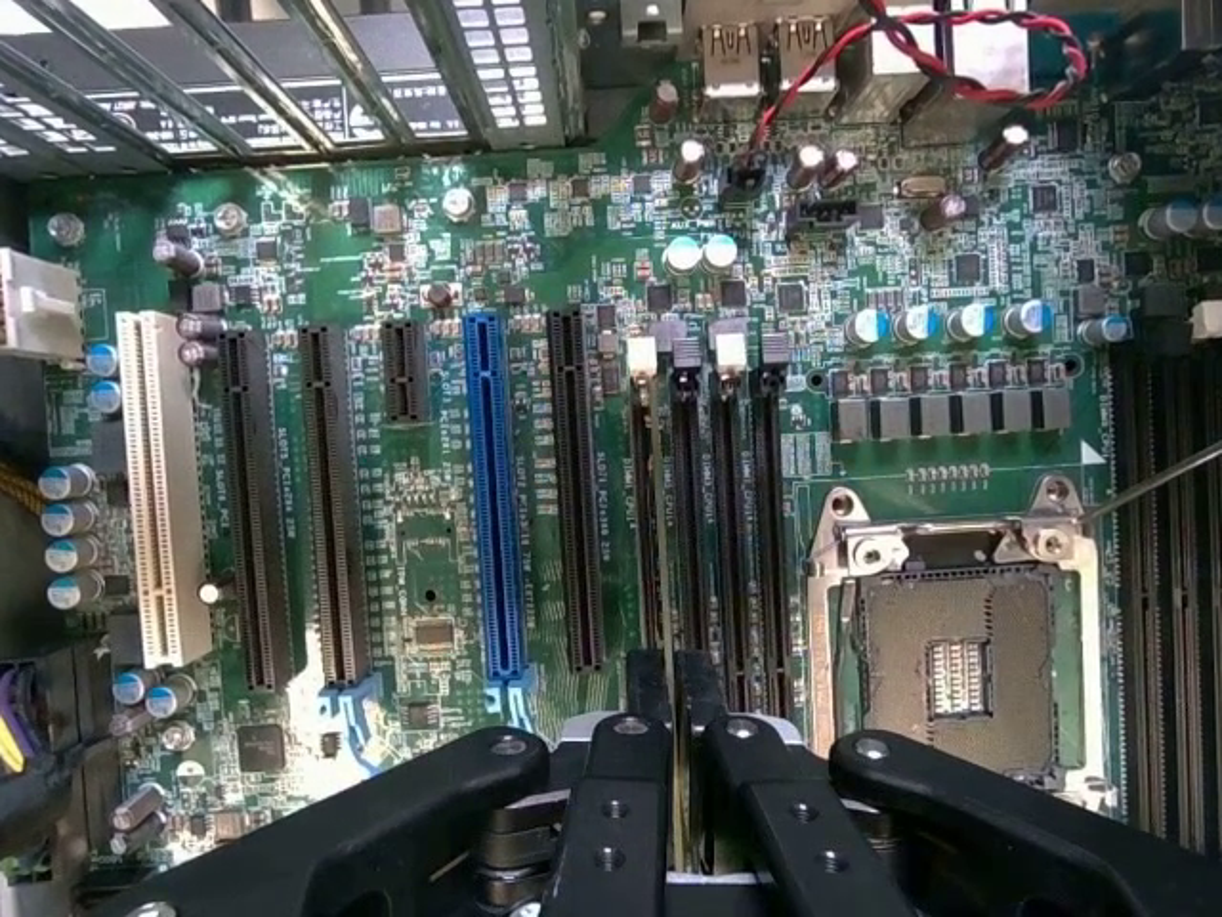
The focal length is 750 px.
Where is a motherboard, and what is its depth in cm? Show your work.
Pixel: (440, 434)
Opposite edges: (52, 482), (1112, 431)
Size in pixels = sqrt((1112 - 52)^2 + (482 - 431)^2) = 1061 px
True size: about 27.0 cm
Distance = focal length * true size / size in pixels = 750 * 27.0 / 1061 = 19.1 cm
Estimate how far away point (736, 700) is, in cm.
19.3
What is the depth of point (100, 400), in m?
0.186
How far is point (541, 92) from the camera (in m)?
0.161
